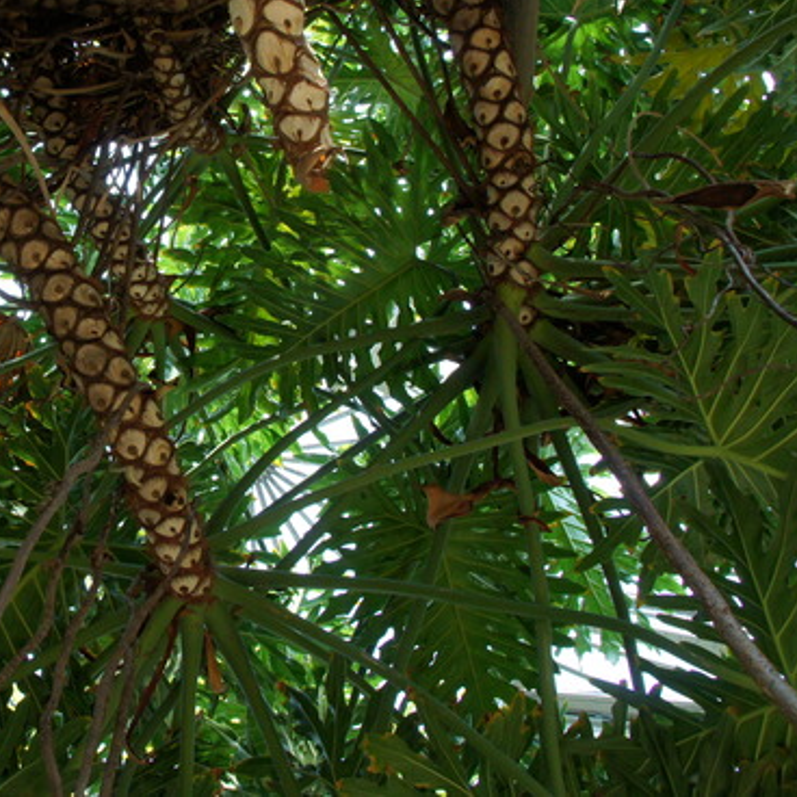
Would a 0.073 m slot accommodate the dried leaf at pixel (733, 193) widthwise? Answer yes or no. Yes
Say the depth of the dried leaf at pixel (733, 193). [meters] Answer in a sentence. I'd say 3.29 m.
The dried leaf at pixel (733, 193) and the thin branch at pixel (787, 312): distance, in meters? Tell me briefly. About 0.24 m apart.
